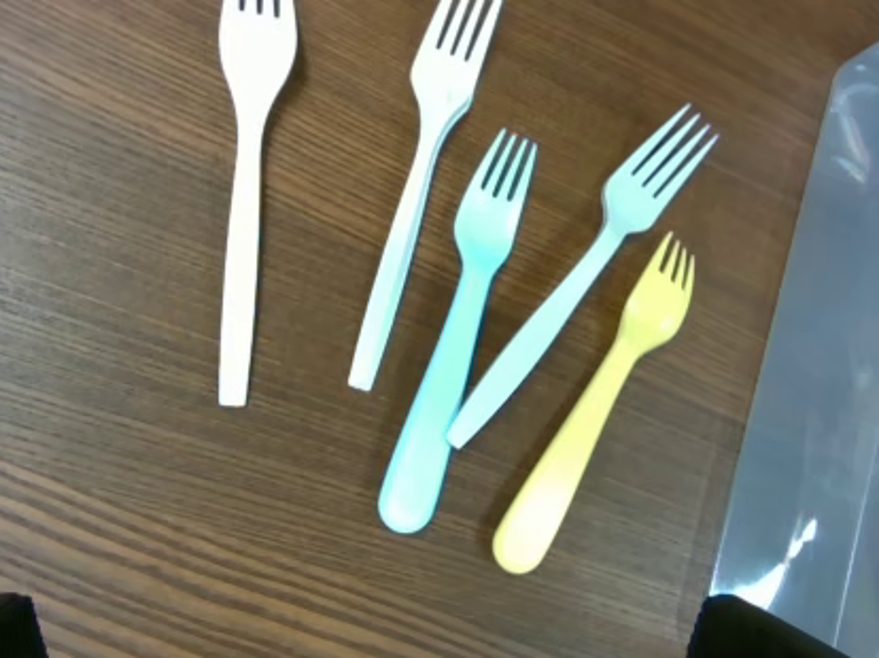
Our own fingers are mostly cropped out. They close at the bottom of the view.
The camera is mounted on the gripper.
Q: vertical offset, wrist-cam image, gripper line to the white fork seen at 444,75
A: up by 6.2 centimetres
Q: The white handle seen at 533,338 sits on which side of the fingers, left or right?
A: right
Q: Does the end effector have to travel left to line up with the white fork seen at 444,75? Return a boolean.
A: false
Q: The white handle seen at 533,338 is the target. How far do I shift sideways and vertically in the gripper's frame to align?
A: right by 6.4 centimetres, down by 3.2 centimetres
